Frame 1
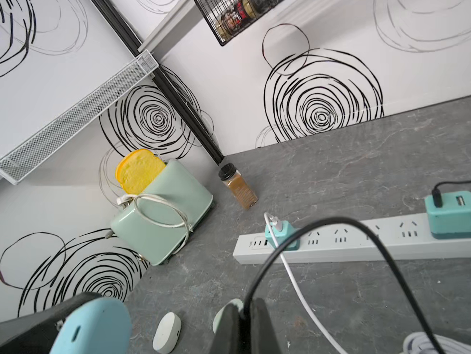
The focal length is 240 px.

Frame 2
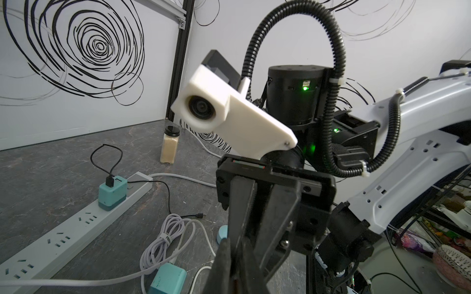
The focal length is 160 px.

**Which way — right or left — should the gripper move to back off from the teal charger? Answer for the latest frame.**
right

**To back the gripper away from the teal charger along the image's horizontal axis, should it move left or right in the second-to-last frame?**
left

